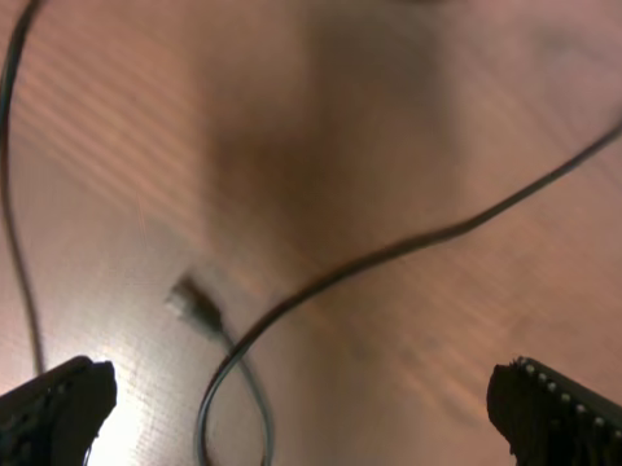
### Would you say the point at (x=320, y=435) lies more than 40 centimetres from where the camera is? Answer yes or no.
No.

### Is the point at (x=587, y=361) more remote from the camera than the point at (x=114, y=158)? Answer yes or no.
Yes.

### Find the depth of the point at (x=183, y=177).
It's 23 centimetres away.

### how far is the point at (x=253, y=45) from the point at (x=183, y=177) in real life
They're about 9 centimetres apart.

